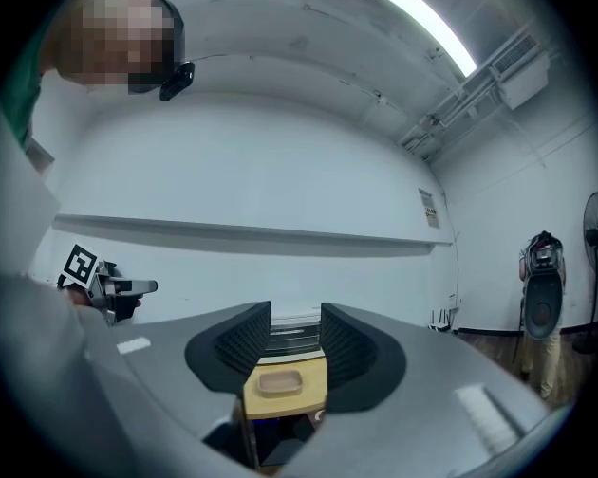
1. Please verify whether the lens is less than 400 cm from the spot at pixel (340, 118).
yes
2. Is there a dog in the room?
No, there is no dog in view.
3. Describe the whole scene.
A wide fisheye view looks out past two dark, ridged gripper fingers toward a small tan tray on a yellowish surface. The room around it has plain white walls and a lit ceiling with exposed pipes or conduits. A person with a blurred face leans in at the upper left, and another person stands at the right near a fan.
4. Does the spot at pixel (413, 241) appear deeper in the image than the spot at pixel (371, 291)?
yes
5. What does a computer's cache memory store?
Frequently used data, for quick access
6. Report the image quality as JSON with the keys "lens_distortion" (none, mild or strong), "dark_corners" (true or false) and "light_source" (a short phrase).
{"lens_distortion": "strong", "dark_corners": true, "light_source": "bright ceiling light"}
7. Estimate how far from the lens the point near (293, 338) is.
67.9 cm
